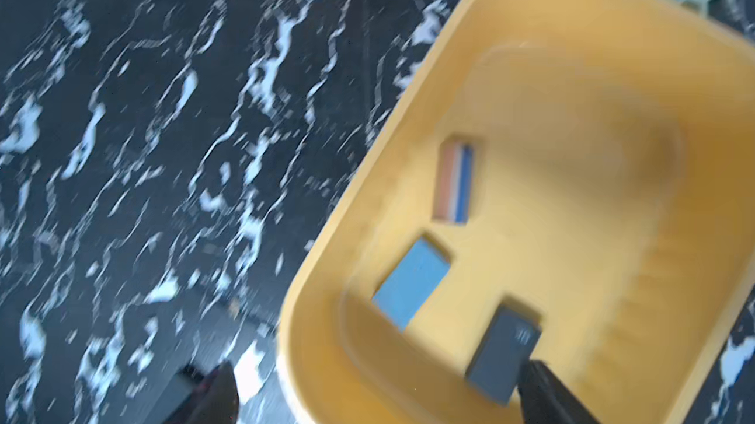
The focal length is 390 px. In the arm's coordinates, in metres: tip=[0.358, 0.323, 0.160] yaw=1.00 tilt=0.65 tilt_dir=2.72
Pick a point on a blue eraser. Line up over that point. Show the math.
Blue eraser: at (411, 284)
Spot straight below the gripper: (410, 296)
Error right in the picture ≈ 0.001 m
Error up in the picture ≈ 0.006 m
Picture right, in the arm's axes = (cos(yaw), sin(yaw)) = (cos(1.00), sin(1.00)) = (0.540, 0.841)
Picture up, in the arm's axes = (-sin(yaw), cos(yaw)) = (-0.841, 0.540)
Move = error right × picture right + error up × picture up = 0.001 × (0.540, 0.841) + 0.006 × (-0.841, 0.540) = (-0.005, 0.004) m
Target = tip + move = (0.358, 0.323) + (-0.005, 0.004) = (0.353, 0.327) m
Distance to move = √((-0.005)² + 0.004²) = 0.006 m
Lined up before moving (within 0.02 m)? 0.006 < 0.02, so yes
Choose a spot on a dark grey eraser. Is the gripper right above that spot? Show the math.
Dark grey eraser: at (512, 335)
Spot straight below the gripper: (410, 296)
Error right in the picture ≈ 0.056 m
Error up in the picture ≈ -0.019 m
Picture right, in the arm's axes = (cos(yaw), sin(yaw)) = (cos(1.00), sin(1.00)) = (0.540, 0.841)
Picture up, in the arm's axes = (-sin(yaw), cos(yaw)) = (-0.841, 0.540)
Move = error right × picture right + error up × picture up = 0.056 × (0.540, 0.841) + (-0.019) × (-0.841, 0.540) = (0.046, 0.037) m
Target = tip + move = (0.358, 0.323) + (0.046, 0.037) = (0.404, 0.360) m
Distance to move = √(0.046² + 0.037²) = 0.059 m
Lined up (within 0.02 m)? 0.059 ≥ 0.02, so no
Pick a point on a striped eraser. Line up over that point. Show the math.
Striped eraser: at (458, 156)
Spot straight below the gripper: (410, 296)
Error right in the picture ≈ 0.029 m
Error up in the picture ≈ 0.076 m
Picture right, in the arm's axes = (cos(yaw), sin(yaw)) = (cos(1.00), sin(1.00)) = (0.540, 0.841)
Picture up, in the arm's axes = (-sin(yaw), cos(yaw)) = (-0.841, 0.540)
Move = error right × picture right + error up × picture up = 0.029 × (0.540, 0.841) + 0.076 × (-0.841, 0.540) = (-0.048, 0.065) m
Target = tip + move = (0.358, 0.323) + (-0.048, 0.065) = (0.310, 0.388) m
Distance to move = √((-0.048)² + 0.065²) = 0.081 m
Lined up before moving (within 0.02 m)? 0.081 ≥ 0.02, so no
